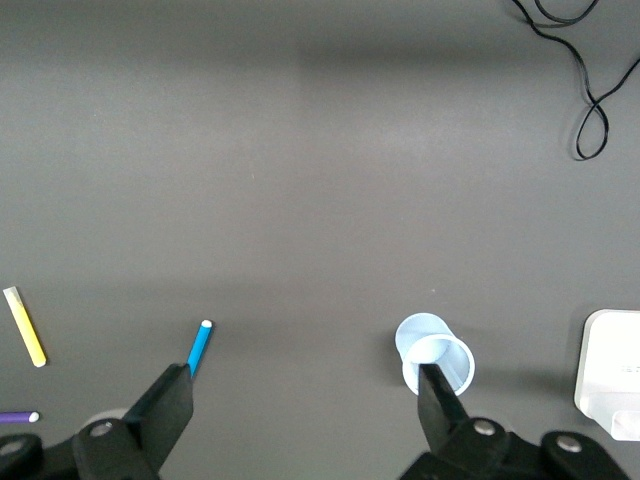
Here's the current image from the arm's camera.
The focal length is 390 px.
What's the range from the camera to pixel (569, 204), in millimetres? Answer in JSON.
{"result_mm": 536}
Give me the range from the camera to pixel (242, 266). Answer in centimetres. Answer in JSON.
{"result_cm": 57.1}
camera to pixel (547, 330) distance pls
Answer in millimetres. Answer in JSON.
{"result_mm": 568}
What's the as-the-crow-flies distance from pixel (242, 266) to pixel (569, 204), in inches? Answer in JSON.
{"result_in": 18.6}
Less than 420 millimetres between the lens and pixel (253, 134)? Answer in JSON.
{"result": false}
